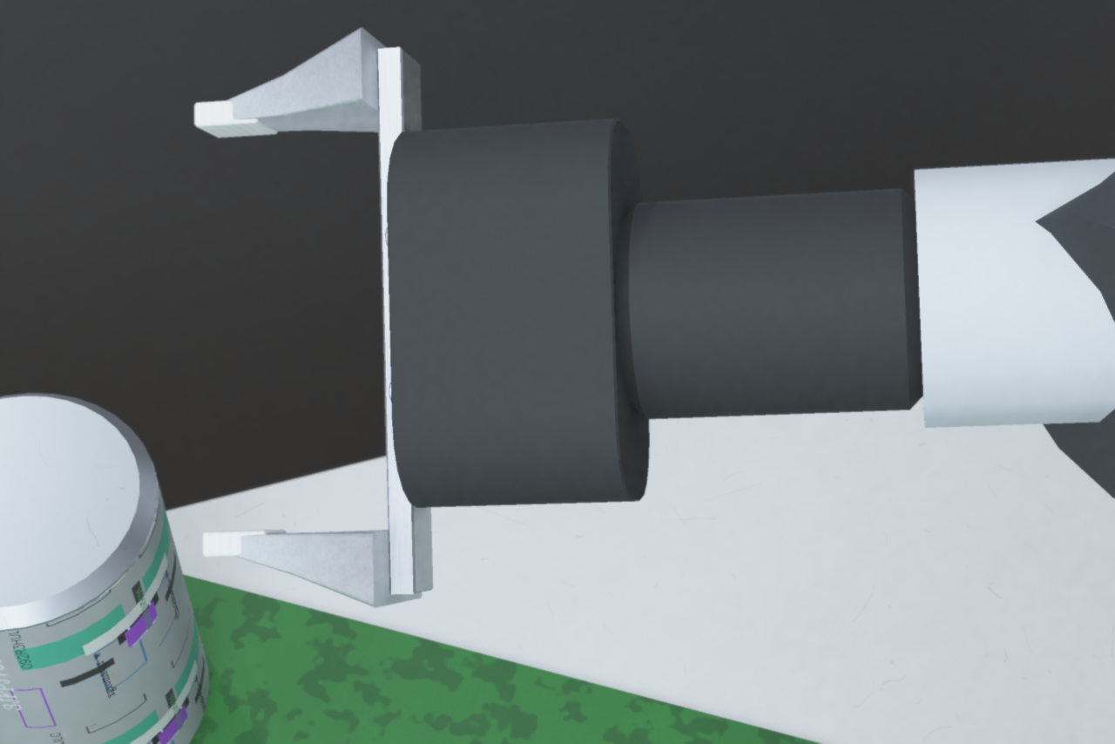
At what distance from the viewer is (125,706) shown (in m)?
0.567

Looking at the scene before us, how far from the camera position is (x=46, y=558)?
0.526 meters

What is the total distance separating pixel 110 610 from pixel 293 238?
42.6 cm

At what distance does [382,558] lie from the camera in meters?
0.456

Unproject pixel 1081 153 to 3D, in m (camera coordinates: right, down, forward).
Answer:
(0.272, -0.113, 1.072)

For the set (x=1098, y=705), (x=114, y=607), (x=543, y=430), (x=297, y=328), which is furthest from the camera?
(x=297, y=328)

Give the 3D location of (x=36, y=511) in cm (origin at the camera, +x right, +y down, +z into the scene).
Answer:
(-13.5, 3.6, 53.4)

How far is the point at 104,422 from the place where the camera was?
0.552 meters

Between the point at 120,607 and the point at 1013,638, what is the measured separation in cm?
27.6

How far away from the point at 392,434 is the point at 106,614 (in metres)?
0.116

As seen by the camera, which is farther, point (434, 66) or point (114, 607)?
point (434, 66)

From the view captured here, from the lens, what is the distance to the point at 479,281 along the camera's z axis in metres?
0.442

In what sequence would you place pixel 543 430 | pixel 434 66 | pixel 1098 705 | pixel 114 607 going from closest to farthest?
pixel 543 430 → pixel 114 607 → pixel 1098 705 → pixel 434 66

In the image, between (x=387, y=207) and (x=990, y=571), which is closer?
(x=387, y=207)

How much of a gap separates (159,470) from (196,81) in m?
0.264

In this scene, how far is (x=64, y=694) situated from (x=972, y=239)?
273 millimetres

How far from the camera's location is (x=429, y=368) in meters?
0.443

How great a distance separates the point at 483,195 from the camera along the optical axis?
44.3 cm

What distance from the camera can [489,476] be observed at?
1.459 ft

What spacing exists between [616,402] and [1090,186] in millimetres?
108

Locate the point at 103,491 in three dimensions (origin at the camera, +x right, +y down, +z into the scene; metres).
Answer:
(-0.118, 0.031, 0.538)

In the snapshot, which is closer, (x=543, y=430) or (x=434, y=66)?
(x=543, y=430)

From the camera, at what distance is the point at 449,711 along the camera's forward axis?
0.622m
